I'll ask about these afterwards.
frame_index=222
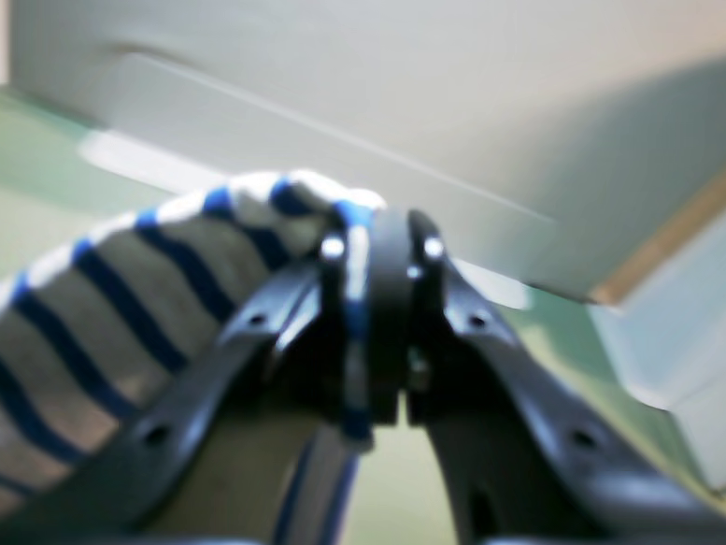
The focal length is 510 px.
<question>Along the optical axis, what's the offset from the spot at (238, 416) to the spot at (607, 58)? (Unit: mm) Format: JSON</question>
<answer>{"estimate_mm": 411}</answer>
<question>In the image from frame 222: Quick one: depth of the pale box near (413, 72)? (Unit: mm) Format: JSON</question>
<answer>{"estimate_mm": 496}</answer>
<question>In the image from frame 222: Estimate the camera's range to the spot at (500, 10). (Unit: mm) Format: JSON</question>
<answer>{"estimate_mm": 460}</answer>
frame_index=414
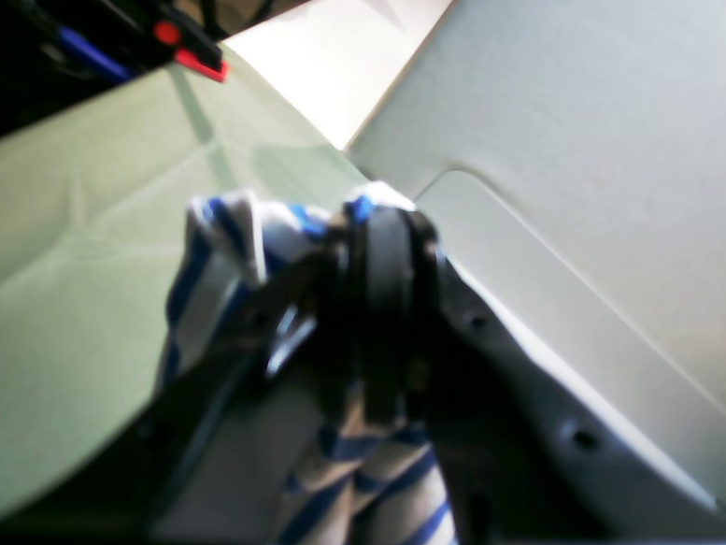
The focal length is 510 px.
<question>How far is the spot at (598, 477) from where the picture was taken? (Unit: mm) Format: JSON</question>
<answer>{"estimate_mm": 57}</answer>
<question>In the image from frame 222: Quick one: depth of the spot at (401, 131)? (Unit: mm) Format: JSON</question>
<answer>{"estimate_mm": 535}</answer>
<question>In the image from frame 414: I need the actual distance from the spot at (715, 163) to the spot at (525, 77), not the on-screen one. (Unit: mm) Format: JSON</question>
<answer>{"estimate_mm": 187}</answer>
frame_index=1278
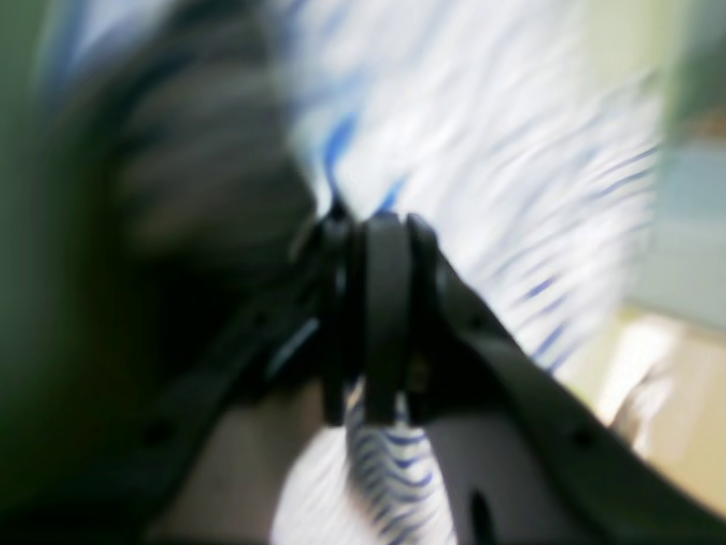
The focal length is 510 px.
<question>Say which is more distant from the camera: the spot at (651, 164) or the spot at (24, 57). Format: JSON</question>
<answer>{"estimate": "spot at (651, 164)"}</answer>
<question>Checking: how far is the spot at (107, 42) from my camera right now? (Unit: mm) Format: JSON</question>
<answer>{"estimate_mm": 124}</answer>
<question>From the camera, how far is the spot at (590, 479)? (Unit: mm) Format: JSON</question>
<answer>{"estimate_mm": 57}</answer>
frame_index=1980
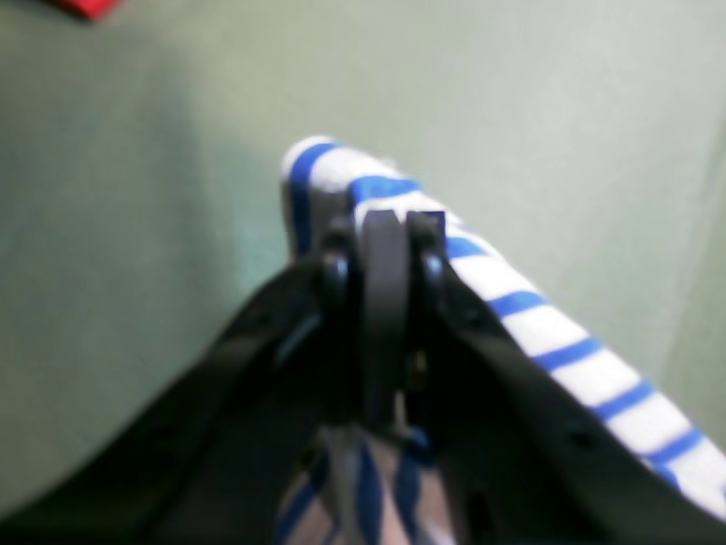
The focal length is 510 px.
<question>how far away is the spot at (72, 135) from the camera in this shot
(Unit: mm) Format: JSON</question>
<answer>{"estimate_mm": 212}</answer>
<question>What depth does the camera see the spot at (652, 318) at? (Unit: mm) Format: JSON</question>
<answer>{"estimate_mm": 181}</answer>
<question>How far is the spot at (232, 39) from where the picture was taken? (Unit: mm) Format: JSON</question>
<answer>{"estimate_mm": 230}</answer>
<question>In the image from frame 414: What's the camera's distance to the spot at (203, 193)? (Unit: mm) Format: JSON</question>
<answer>{"estimate_mm": 472}</answer>
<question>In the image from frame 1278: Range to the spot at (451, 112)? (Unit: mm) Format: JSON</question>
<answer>{"estimate_mm": 226}</answer>
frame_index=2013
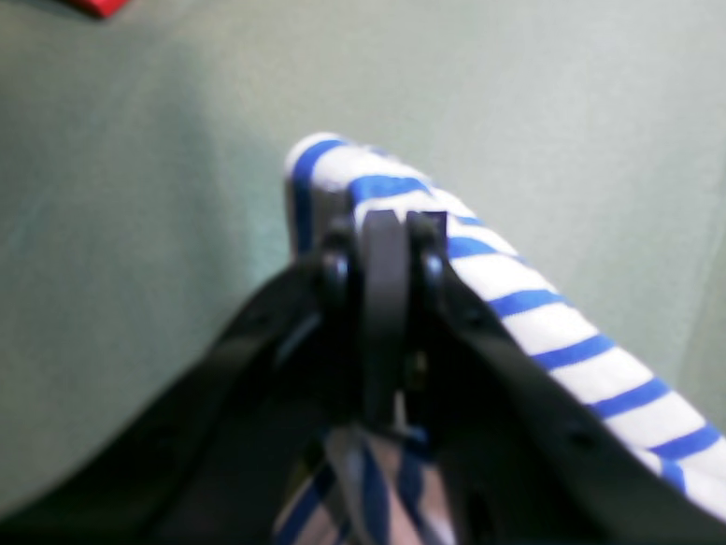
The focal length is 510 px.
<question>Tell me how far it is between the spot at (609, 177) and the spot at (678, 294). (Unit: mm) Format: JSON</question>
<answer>{"estimate_mm": 52}</answer>
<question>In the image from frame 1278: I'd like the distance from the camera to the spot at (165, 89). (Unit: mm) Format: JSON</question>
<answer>{"estimate_mm": 135}</answer>
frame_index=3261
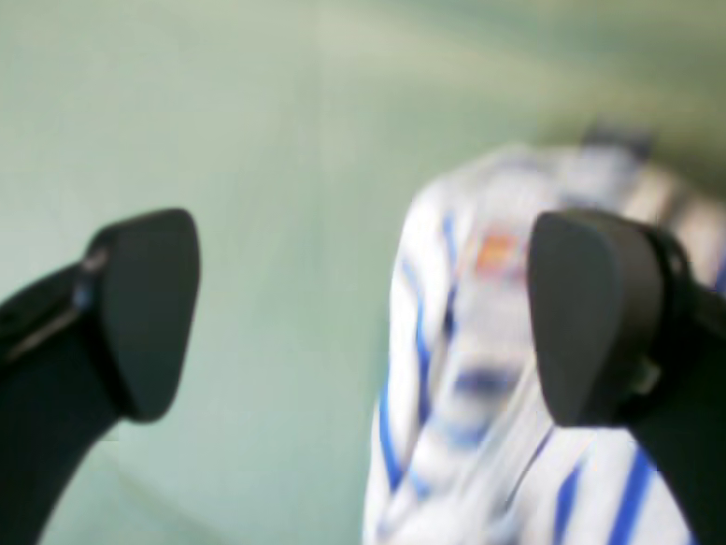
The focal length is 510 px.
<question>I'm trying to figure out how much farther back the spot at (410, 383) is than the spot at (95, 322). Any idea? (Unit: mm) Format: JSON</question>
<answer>{"estimate_mm": 127}</answer>
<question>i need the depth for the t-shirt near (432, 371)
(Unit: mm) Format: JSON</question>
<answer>{"estimate_mm": 198}</answer>
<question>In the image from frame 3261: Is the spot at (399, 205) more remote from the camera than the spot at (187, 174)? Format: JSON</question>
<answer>{"estimate": false}</answer>
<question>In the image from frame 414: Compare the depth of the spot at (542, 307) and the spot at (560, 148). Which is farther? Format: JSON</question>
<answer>{"estimate": "spot at (542, 307)"}</answer>
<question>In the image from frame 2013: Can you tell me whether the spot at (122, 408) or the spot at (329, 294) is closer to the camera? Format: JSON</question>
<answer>{"estimate": "spot at (329, 294)"}</answer>
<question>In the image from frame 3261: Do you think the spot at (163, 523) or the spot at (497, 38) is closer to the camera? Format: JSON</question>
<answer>{"estimate": "spot at (497, 38)"}</answer>
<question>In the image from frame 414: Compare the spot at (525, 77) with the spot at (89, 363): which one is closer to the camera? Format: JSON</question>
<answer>{"estimate": "spot at (89, 363)"}</answer>
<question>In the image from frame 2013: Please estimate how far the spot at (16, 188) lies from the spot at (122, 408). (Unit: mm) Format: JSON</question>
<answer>{"estimate_mm": 103}</answer>
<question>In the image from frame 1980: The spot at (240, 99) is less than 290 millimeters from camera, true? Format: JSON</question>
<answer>{"estimate": true}</answer>
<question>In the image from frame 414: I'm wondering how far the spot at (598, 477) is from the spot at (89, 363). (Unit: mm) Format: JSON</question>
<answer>{"estimate_mm": 359}</answer>
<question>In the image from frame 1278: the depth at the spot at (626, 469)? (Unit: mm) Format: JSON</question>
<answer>{"estimate_mm": 59}</answer>
